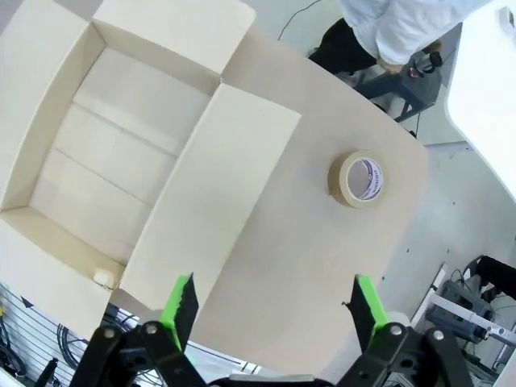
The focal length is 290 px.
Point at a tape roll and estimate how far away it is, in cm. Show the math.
Position in the image: (357, 175)
Opposite edges: (358, 151), (358, 208)
Span in the image = 208 − 151 = 57 px
Physical span ≈ 10.4 cm
Depth = focal length × physical span / span in the image = 290 × 10.4 / 57 = 52.9 cm
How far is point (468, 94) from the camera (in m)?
0.620
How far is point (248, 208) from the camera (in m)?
0.398
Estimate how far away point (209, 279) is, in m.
0.367
